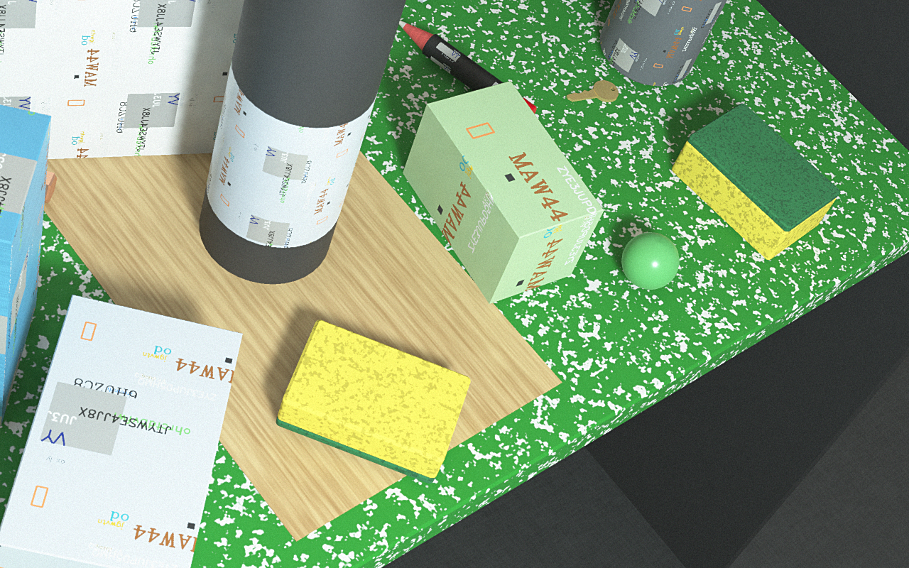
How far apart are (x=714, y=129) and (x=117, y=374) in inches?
19.59

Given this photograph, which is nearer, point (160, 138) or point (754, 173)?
point (160, 138)

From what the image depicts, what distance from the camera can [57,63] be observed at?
1.000 meters

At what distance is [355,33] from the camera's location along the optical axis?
880 mm

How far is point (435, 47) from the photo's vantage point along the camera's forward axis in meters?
1.203

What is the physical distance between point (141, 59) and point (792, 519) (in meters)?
1.284

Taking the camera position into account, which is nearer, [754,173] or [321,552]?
[321,552]

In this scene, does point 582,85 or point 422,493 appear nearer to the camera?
point 422,493

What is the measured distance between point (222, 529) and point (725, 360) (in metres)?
0.394

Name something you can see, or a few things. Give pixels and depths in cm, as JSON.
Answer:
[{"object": "box", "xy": [501, 191], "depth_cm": 105.4}]

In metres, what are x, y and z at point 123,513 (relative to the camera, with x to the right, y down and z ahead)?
(-0.176, 0.122, 0.865)

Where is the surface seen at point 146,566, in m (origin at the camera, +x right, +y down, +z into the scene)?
(-0.161, 0.148, 0.850)

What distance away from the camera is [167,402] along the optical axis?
2.991 feet

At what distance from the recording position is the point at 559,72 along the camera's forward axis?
4.081 feet

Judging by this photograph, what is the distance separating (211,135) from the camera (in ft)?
3.588

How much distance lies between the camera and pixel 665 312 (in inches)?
44.40

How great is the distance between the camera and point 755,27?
133.4 centimetres

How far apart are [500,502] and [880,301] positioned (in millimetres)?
592
